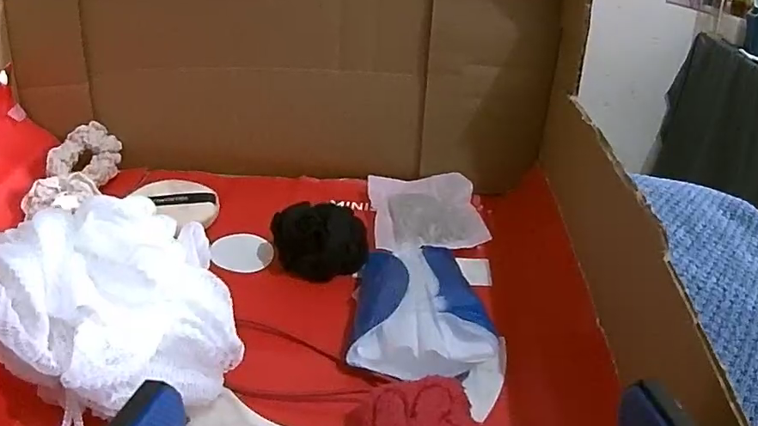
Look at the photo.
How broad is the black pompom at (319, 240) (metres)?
I'd estimate 0.041 metres.
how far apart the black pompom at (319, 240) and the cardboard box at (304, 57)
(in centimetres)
roughly 10.8 centimetres
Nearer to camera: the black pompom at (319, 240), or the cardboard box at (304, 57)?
The black pompom, by the look of it.
